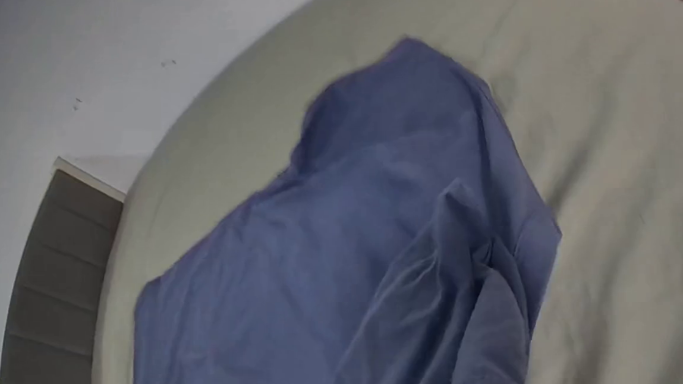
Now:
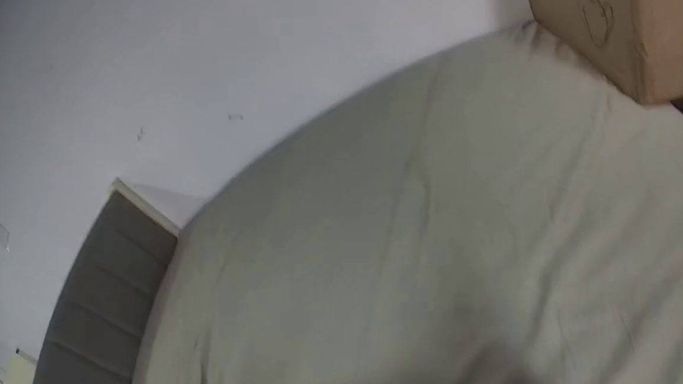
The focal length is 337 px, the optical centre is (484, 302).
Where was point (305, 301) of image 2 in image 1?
[229, 202]
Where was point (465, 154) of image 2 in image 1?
[392, 28]
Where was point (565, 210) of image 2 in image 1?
[499, 47]
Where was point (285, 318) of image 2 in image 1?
[210, 226]
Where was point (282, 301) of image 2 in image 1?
[208, 211]
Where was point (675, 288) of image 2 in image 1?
[633, 100]
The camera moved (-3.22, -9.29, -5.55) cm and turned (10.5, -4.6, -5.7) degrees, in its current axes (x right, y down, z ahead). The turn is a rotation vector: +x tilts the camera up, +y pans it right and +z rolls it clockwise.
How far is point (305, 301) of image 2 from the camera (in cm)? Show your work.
Match in image 1: (229, 202)
Lens distortion: too large to triangulate
Depth ≈ 44.7 cm
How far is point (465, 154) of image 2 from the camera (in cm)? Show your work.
Match in image 1: (392, 28)
Lens distortion: too large to triangulate
Depth ≈ 48.5 cm
